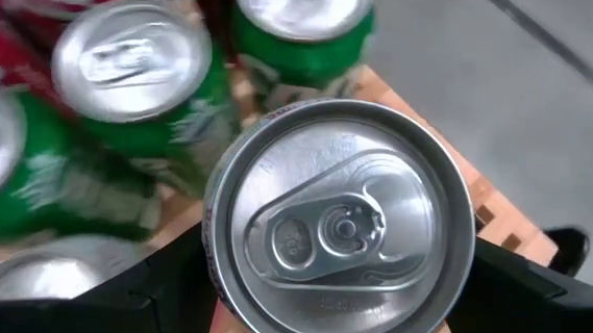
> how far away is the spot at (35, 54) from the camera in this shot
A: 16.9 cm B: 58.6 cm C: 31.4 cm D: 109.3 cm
A
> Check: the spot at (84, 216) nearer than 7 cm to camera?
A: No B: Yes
A
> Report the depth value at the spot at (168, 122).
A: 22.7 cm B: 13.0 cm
B
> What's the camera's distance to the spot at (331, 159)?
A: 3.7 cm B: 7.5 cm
B
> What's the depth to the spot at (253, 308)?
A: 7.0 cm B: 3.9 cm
A
